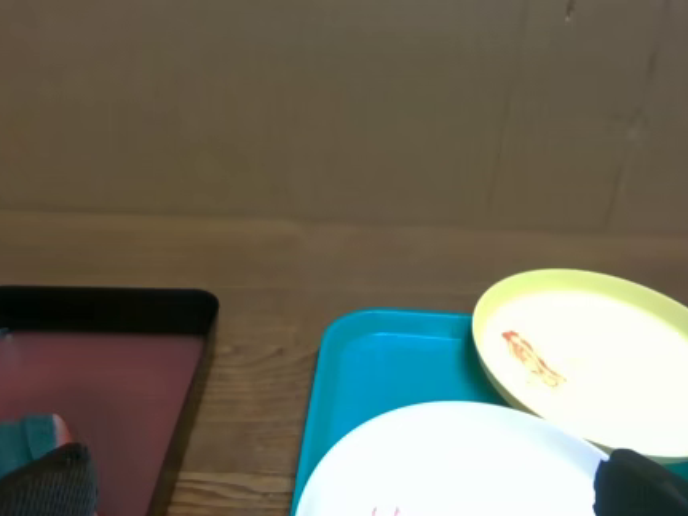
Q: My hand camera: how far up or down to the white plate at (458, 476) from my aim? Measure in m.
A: The vertical component of the white plate at (458, 476)'s offset from the gripper axis, in the wrist image, is 0.150m down.
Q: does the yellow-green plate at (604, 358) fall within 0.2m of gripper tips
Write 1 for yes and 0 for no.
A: 0
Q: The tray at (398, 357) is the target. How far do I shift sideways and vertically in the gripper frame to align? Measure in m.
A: The sideways and vertical offset from the gripper's axis to the tray at (398, 357) is 0.038m right and 0.147m down.
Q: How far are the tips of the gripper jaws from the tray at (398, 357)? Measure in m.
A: The distance from the fingertips to the tray at (398, 357) is 0.302m.
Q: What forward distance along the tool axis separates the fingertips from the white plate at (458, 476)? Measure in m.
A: The approach-axis offset between the TCP and the white plate at (458, 476) is 0.144m.
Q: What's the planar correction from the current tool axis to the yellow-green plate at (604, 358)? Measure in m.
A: To center the yellow-green plate at (604, 358) on the tool axis, the gripper moves 0.192m right and 0.145m down.
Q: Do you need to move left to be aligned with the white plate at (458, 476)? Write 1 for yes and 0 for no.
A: 0
